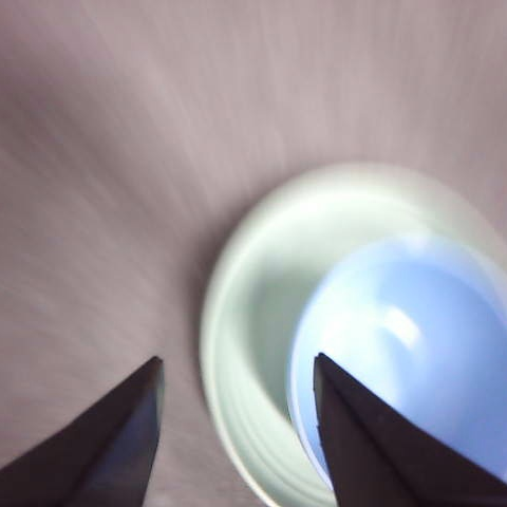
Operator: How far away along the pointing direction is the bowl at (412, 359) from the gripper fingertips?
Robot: 14.5 cm
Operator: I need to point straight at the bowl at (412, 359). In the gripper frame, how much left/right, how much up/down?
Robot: 10.3 cm to the right, 9.1 cm down
